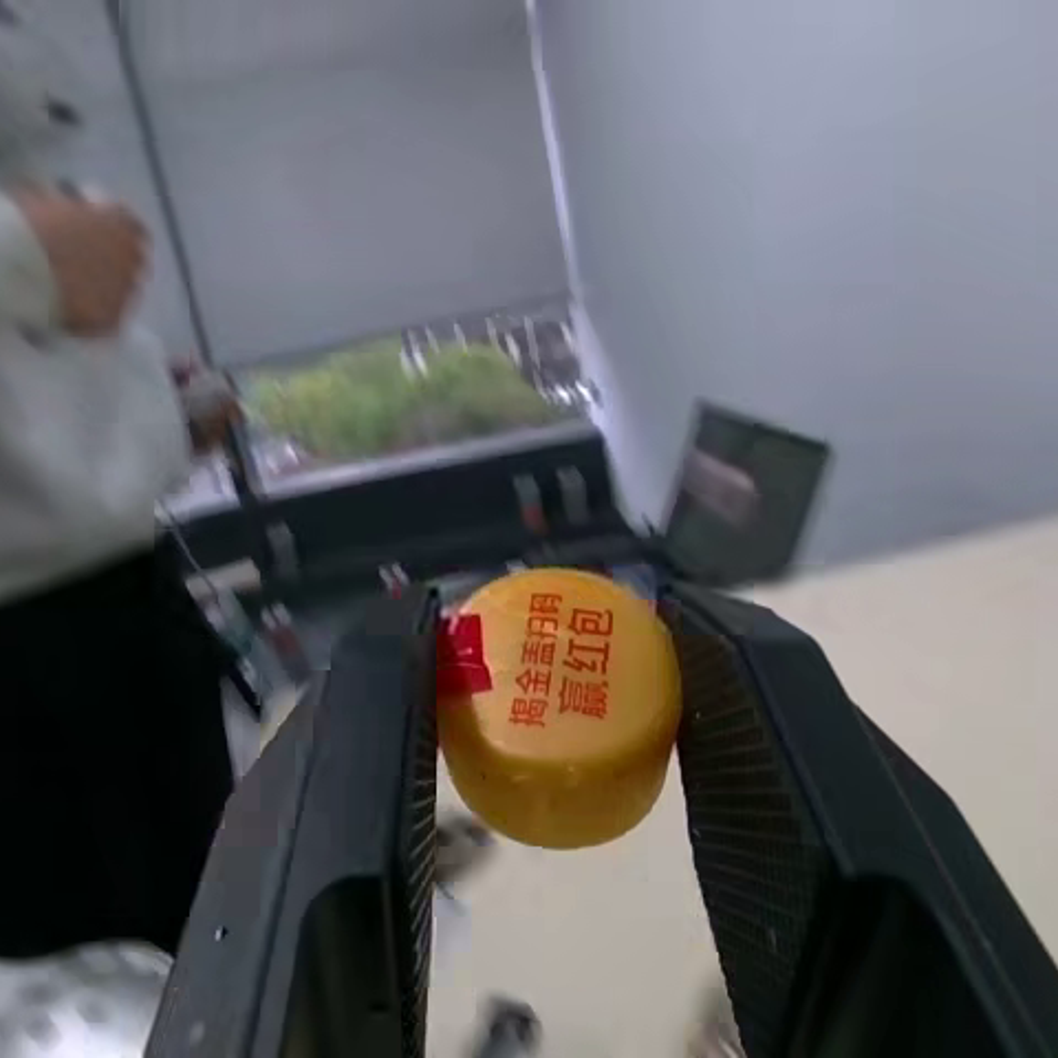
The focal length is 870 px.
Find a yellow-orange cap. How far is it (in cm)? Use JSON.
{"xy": [558, 702], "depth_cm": 8.9}
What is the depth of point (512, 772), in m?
0.085
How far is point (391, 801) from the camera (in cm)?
6.4
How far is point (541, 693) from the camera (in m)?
0.090
